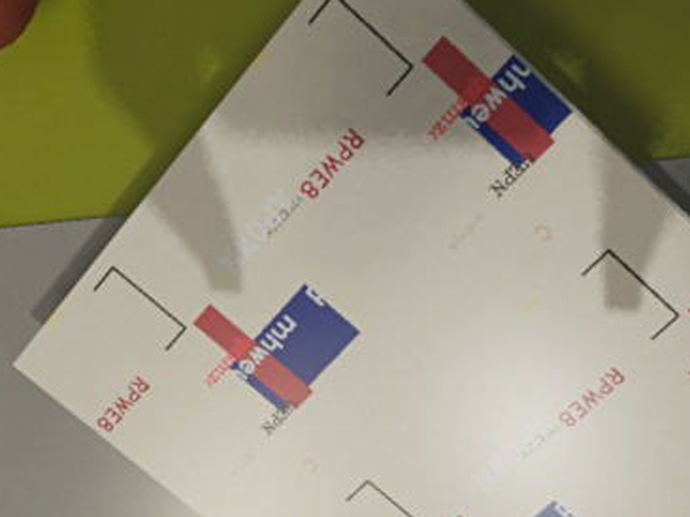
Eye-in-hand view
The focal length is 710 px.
1. So how far away from us is the book @ 453,342 in this picture? A rough figure will do.
Approximately 18cm.
2. Depth estimate for pixel 408,508, please. A rough figure will do.
Roughly 19cm from the viewpoint.
3. Tell me the distance from the viewpoint to pixel 14,99. A rough figure will do.
Maybe 20cm.
4. Give an estimate of the distance between pixel 611,285 and the book @ 453,342. A rough figure will do.
Roughly 4cm in a straight line.
5. Can you tell how far pixel 315,478 is from the camera? A rough figure will do.
20cm or so.
